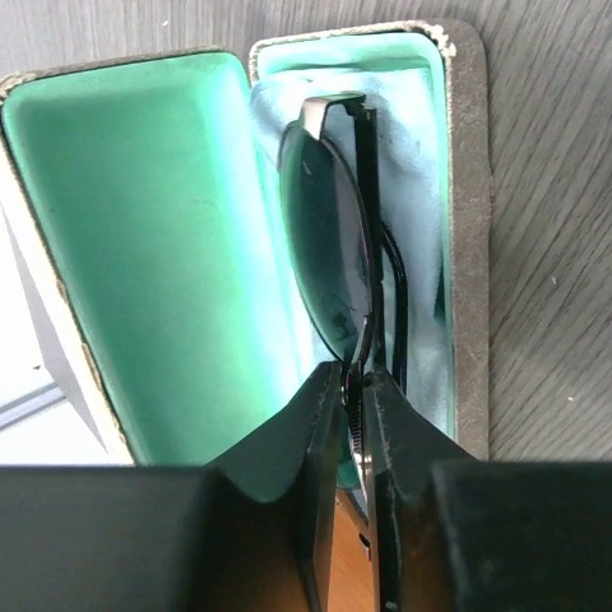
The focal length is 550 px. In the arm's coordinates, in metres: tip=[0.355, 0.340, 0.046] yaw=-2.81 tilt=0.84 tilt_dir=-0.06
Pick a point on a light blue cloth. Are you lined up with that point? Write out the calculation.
Light blue cloth: pixel (399, 88)
Spot straight below the gripper: (426, 331)
Offset right in the image ≈ 0.002 m
Offset up in the image ≈ 0.072 m
Image right, in the arm's axes = (cos(yaw), sin(yaw)) = (cos(-2.81), sin(-2.81)) = (-0.946, -0.326)
Image up, in the arm's axes = (-sin(yaw), cos(yaw)) = (0.326, -0.946)
Move = offset right × image right + offset up × image up = 0.002 × (-0.946, -0.326) + 0.072 × (0.326, -0.946) = (0.022, -0.069) m
New position = tip + move = (0.355, 0.340) + (0.022, -0.069) = (0.377, 0.271) m
Distance to move = √(0.022² + (-0.069)²) = 0.072 m
Lined up (within 0.02 m)? 0.072 ≥ 0.02, so no
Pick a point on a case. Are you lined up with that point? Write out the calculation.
Case: pixel (135, 181)
Spot straight below the gripper: (426, 331)
Offset right in the image ≈ -0.042 m
Offset up in the image ≈ 0.051 m
Image right, in the arm's axes = (cos(yaw), sin(yaw)) = (cos(-2.81), sin(-2.81)) = (-0.946, -0.326)
Image up, in the arm's axes = (-sin(yaw), cos(yaw)) = (0.326, -0.946)
Move = offset right × image right + offset up × image up = -0.042 × (-0.946, -0.326) + 0.051 × (0.326, -0.946) = (0.056, -0.035) m
New position = tip + move = (0.355, 0.340) + (0.056, -0.035) = (0.411, 0.305) m
Distance to move = √(0.056² + (-0.035)²) = 0.066 m
Lined up (within 0.02 m)? 0.066 ≥ 0.02, so no
